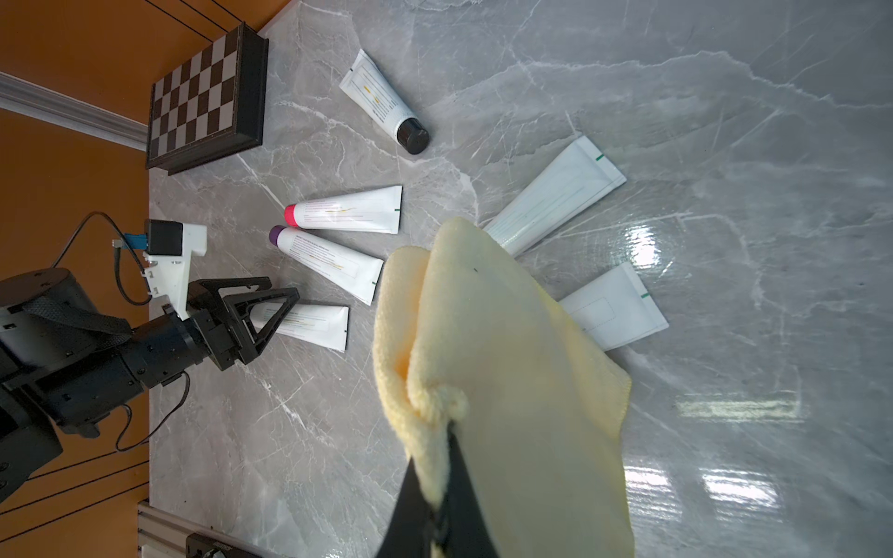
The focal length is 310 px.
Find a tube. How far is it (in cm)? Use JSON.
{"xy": [581, 175], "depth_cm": 24.4}
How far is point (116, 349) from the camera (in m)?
0.294
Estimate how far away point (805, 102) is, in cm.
19.4
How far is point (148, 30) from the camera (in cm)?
51.6
